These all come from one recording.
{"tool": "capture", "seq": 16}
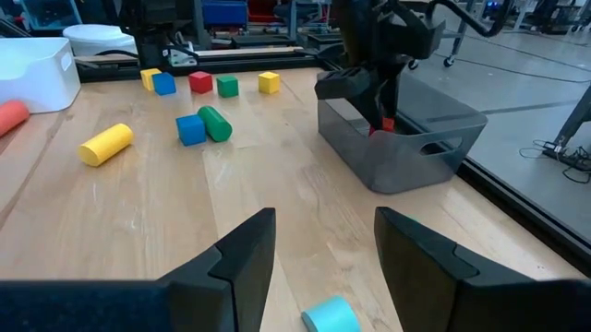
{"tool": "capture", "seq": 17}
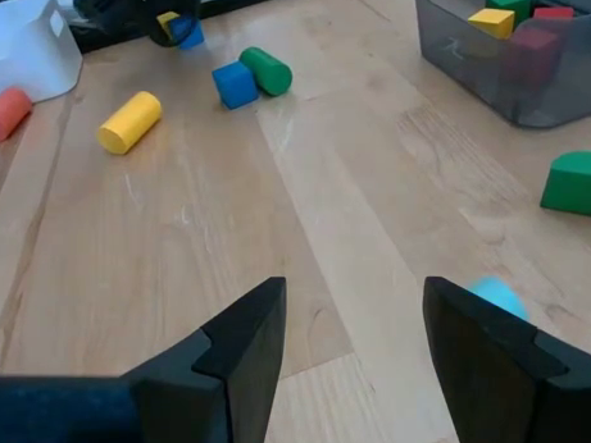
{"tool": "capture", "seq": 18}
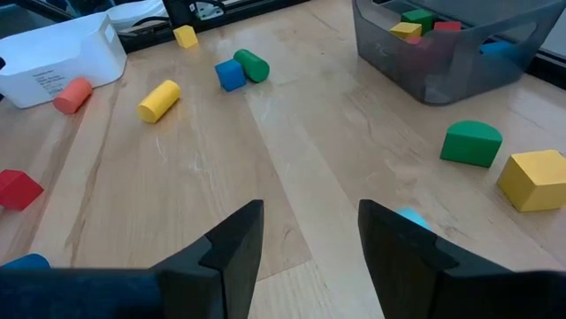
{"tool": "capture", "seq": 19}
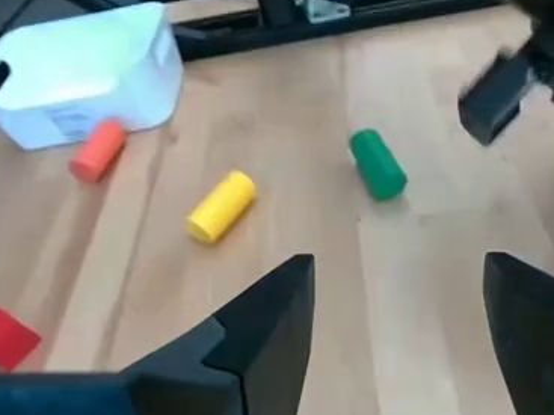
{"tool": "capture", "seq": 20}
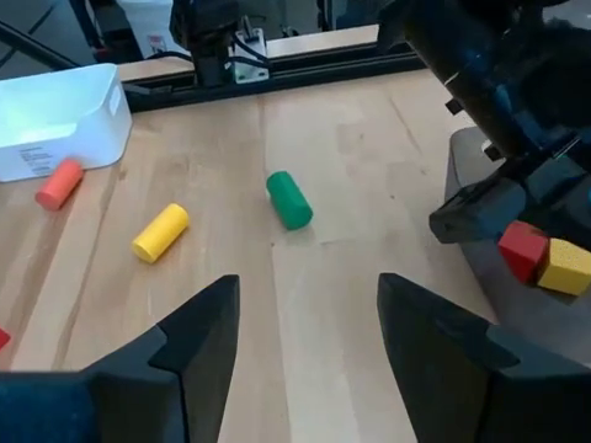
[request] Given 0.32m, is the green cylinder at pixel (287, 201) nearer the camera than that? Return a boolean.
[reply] false
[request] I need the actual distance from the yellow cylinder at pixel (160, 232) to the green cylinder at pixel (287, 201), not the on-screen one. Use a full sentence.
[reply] The actual distance between the yellow cylinder at pixel (160, 232) and the green cylinder at pixel (287, 201) is close to 0.130m.
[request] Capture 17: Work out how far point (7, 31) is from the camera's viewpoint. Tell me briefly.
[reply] From the lens, point (7, 31) is about 0.533m away.
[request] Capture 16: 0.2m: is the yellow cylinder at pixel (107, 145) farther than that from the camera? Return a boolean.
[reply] true
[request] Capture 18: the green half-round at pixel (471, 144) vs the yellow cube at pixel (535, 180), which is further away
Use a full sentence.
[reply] Checking the green half-round at pixel (471, 144) against the yellow cube at pixel (535, 180), the farther from the camera turns out to be the green half-round.
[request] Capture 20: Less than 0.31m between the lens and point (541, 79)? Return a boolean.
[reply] true
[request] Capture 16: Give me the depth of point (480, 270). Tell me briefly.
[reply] Point (480, 270) appears at a camera distance of 0.061m.
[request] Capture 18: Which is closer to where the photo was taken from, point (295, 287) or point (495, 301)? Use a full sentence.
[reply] When point (295, 287) and point (495, 301) are compared by distance to the camera, the closer is point (495, 301).
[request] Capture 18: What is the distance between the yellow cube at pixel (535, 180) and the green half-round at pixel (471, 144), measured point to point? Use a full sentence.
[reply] The vector from the yellow cube at pixel (535, 180) to the green half-round at pixel (471, 144) has a length of 0.051m.
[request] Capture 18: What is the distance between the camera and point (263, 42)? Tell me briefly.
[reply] The estimated depth of point (263, 42) from the camera is 0.507m.
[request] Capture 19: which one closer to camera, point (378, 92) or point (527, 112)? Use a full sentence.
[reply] In the comparison between point (378, 92) and point (527, 112), the closer to the camera is point (527, 112).
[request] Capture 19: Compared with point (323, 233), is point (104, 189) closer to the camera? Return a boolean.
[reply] false
